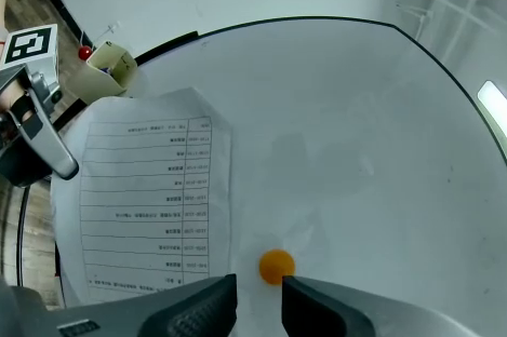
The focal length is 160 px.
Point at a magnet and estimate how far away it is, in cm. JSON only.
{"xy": [277, 265], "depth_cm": 12.8}
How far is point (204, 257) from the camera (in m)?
0.14
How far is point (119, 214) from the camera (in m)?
0.17
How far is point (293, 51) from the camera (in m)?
0.23
